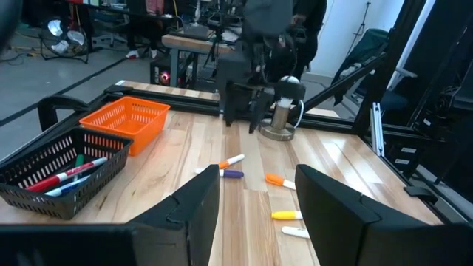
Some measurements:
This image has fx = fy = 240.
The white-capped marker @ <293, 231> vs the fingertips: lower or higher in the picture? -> lower
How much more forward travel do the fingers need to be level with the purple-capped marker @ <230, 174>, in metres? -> 0.293
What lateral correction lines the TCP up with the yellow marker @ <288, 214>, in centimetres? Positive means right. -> 6.9
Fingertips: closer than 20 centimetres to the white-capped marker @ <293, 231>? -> no
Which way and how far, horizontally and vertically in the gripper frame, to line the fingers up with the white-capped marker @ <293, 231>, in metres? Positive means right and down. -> 0.070, 0.198
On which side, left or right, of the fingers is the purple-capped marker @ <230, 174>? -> left
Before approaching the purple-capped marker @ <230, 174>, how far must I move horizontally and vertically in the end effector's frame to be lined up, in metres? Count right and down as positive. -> -0.024, 0.162
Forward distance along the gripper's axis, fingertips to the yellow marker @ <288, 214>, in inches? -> 8.5
